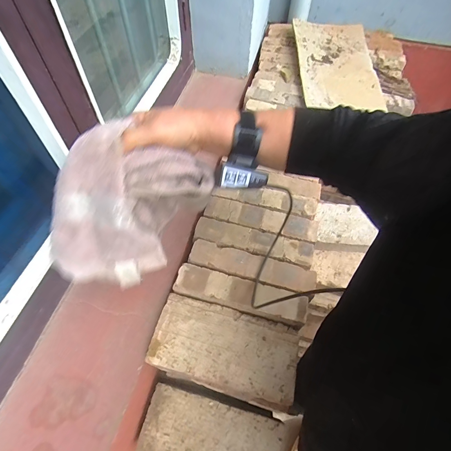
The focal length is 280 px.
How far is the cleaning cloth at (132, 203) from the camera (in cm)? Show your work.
Edges: (155, 147), (77, 282)
True span ≈ 20.0 cm
Span in the image = sqrt((155 - 77)^2 + (282 - 147)^2) = 156 px
Depth = focal length * true span / span in the image = 280 * 20.0 / 156 = 35.9 cm
